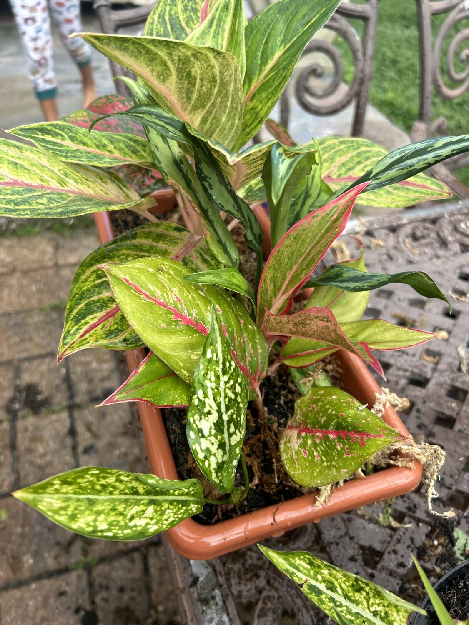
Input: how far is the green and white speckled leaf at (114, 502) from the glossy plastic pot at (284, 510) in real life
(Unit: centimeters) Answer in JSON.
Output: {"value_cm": 14.9}
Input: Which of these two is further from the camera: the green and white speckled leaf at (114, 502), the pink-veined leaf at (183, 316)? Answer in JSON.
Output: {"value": "pink-veined leaf"}
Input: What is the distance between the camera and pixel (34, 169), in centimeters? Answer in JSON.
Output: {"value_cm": 48.9}
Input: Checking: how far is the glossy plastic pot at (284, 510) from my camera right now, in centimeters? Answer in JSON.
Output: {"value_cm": 46.7}
